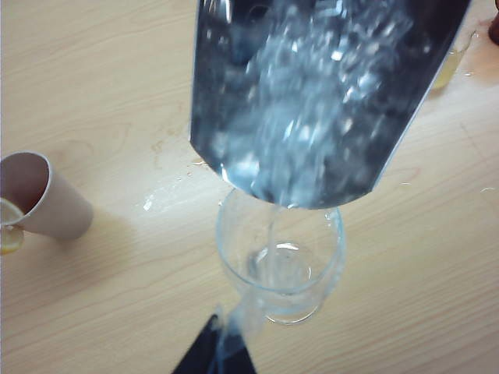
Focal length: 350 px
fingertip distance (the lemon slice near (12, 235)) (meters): 0.307
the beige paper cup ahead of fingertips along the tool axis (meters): 0.229
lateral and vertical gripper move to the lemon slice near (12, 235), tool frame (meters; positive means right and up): -0.212, -0.113
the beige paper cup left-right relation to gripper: left
